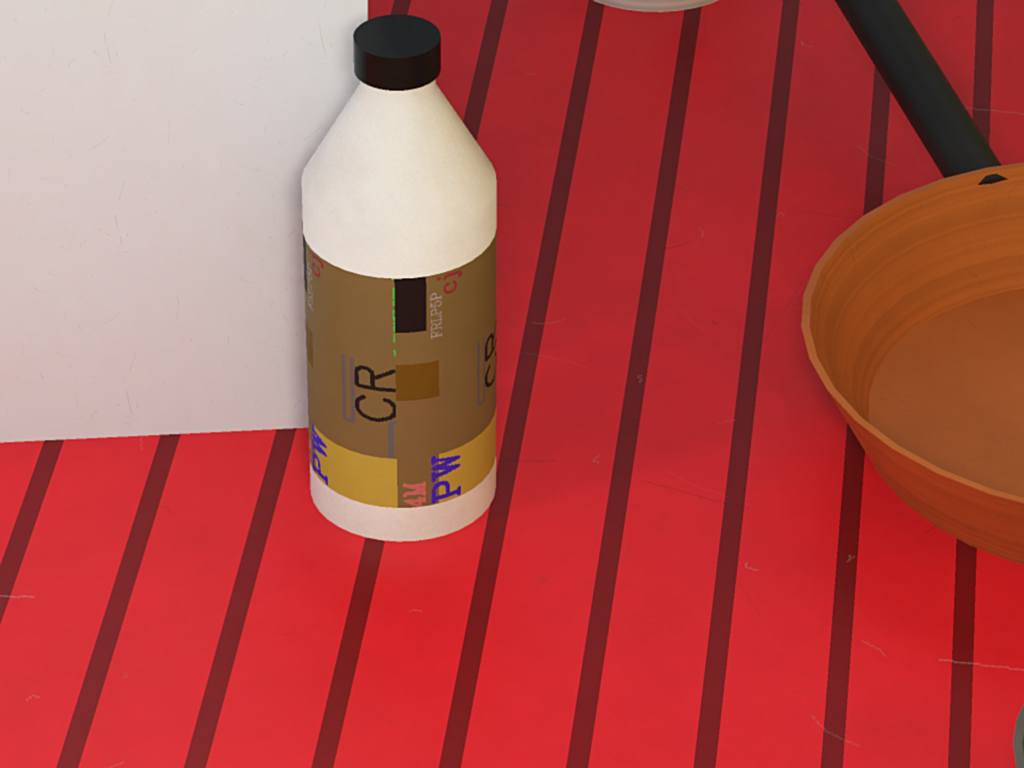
extra depth of the point at (552, 169) over the bottle @ (400, 299): 27 cm.
the point at (56, 407) camera distance: 153 cm.
distance from camera to the point at (935, 543): 149 cm.
lens-to-point at (969, 241) distance: 161 cm.
the point at (78, 624) → the bottle @ (400, 299) length: 16 cm.
the point at (1019, 326) z-depth: 160 cm.
the point at (935, 543) to the point at (81, 186) straight line: 33 cm.
